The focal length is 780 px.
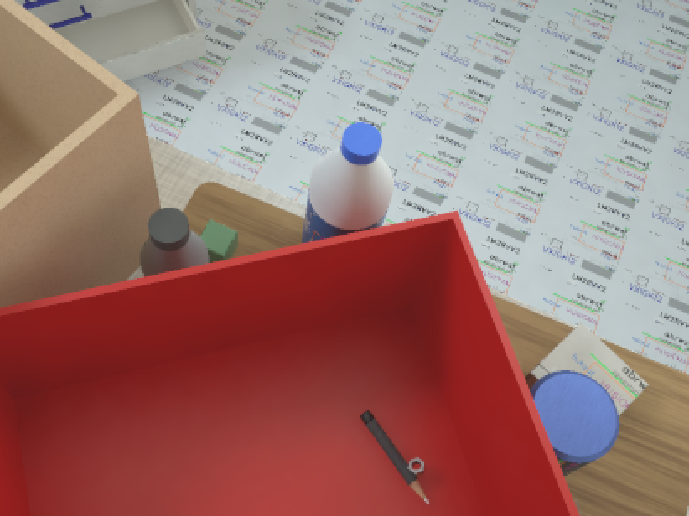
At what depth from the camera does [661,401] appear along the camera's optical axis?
73.5cm

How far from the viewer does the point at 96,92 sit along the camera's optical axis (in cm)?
58.0

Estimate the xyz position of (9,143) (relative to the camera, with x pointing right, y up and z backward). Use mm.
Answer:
(-336, 115, -778)

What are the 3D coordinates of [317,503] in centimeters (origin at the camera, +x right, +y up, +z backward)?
(-2.3, -20.9, -65.2)

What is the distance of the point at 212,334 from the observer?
66.4 centimetres

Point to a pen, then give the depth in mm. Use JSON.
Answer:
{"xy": [393, 453], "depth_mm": 669}

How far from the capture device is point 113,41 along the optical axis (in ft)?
5.935

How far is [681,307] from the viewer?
1683mm

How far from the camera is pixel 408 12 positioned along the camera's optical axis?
197.6 cm

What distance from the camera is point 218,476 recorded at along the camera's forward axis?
2.142 ft

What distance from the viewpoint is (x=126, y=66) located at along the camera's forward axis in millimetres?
1727

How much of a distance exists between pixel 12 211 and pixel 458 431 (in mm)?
409
